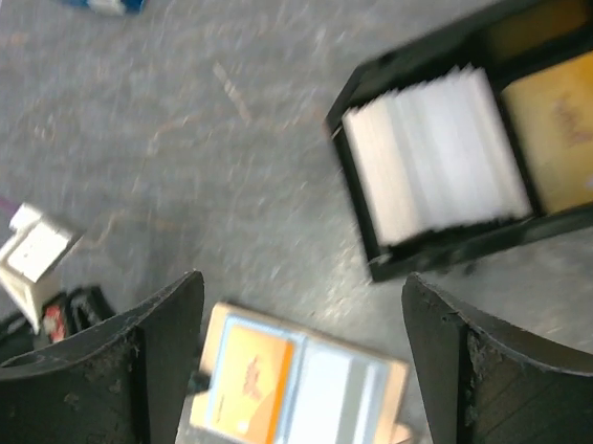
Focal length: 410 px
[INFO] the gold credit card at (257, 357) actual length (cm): 8.6
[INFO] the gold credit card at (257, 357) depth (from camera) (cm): 32.0
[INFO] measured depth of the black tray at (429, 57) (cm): 22.2
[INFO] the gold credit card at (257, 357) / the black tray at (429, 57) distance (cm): 24.1
